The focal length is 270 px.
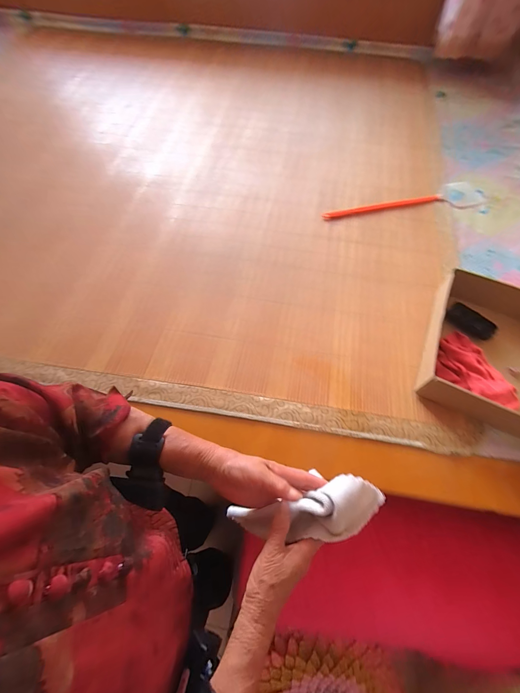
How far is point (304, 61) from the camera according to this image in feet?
4.30

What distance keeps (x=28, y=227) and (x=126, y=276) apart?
1.650 ft

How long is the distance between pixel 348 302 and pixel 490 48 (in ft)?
4.01

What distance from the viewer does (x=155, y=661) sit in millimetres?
214

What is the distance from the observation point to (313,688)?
0.57 meters

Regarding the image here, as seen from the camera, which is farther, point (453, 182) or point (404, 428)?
point (453, 182)

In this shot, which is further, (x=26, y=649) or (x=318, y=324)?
(x=318, y=324)

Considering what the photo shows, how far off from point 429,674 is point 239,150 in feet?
5.02

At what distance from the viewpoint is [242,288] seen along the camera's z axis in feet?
2.33

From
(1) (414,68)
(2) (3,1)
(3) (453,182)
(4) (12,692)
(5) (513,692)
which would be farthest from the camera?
(2) (3,1)

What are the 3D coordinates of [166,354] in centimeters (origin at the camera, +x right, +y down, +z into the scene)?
(-20.0, 2.1, 62.2)

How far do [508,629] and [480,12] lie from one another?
1732 mm

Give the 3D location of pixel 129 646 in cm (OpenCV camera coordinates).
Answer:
(-9.4, 22.0, 19.8)

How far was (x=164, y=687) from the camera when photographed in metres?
0.21

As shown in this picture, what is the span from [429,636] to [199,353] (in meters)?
0.75

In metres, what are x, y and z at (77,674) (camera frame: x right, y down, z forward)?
(-0.106, 0.193, 0.161)

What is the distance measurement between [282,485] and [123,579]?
0.17m

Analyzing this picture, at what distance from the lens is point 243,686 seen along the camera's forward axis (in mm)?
241

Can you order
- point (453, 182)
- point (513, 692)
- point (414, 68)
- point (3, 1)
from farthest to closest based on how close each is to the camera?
point (3, 1)
point (414, 68)
point (453, 182)
point (513, 692)

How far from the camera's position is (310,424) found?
0.53m

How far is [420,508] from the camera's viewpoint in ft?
1.74

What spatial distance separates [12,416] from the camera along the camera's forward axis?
0.24 meters

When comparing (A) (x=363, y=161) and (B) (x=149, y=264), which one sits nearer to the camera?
(B) (x=149, y=264)
